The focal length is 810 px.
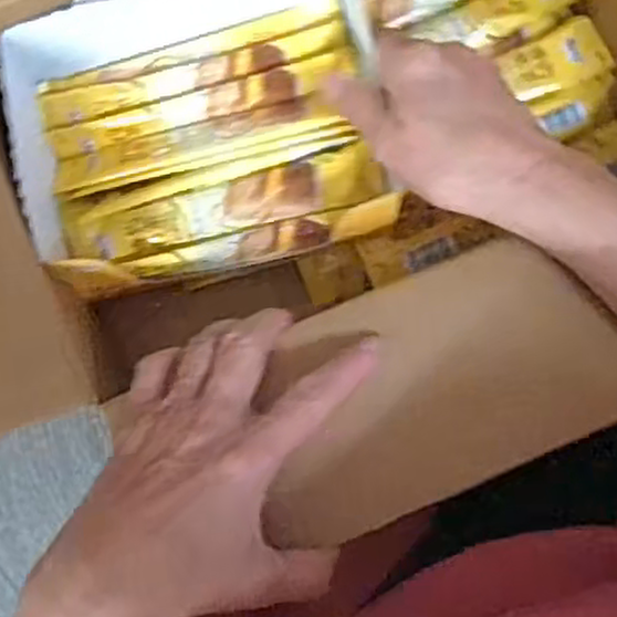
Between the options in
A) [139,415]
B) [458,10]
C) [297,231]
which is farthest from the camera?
[458,10]

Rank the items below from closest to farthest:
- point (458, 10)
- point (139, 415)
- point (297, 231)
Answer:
point (139, 415), point (297, 231), point (458, 10)

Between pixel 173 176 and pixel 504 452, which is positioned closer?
pixel 504 452

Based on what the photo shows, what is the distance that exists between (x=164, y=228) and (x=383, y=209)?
0.404 feet

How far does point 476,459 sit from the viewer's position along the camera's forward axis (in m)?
0.383

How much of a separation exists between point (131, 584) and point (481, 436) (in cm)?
17.6

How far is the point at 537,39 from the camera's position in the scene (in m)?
0.495

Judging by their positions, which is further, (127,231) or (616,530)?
(127,231)

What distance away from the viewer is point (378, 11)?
19.76 inches

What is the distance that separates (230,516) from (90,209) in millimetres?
209

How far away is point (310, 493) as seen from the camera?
36.4 cm

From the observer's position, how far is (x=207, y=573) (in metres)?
0.330

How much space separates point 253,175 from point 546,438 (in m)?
0.208

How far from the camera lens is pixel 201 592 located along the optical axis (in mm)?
328

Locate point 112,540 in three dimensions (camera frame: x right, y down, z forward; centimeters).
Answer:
(-7.9, 9.3, 32.1)

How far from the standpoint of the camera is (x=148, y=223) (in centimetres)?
45.9

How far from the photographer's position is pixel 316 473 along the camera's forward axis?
368 mm

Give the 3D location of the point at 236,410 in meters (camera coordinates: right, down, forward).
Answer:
(-0.032, 0.046, 0.362)

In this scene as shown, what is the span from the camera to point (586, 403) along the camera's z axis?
0.386 m

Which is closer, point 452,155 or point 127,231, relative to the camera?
point 452,155

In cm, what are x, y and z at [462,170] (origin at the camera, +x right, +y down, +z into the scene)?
(6.9, -6.1, 36.7)

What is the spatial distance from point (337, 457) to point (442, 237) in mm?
166

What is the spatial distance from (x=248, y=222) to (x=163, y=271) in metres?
0.054
